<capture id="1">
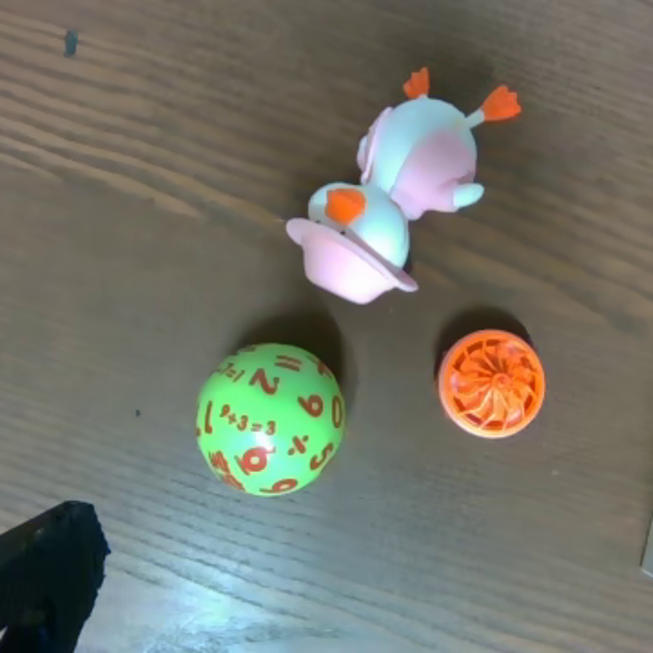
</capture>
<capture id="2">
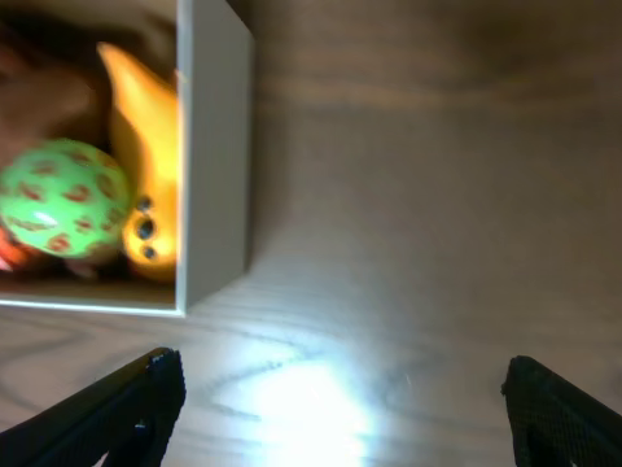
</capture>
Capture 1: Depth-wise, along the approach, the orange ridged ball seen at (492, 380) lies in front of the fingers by seventeen centimetres.
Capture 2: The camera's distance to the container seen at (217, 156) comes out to twenty-five centimetres.
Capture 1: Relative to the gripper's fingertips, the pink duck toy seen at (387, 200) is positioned one centimetre to the right, one centimetre up and nineteen centimetres forward.
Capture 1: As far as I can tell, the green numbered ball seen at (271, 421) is twenty-three centimetres from the camera.
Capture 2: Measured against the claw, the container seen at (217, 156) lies left.
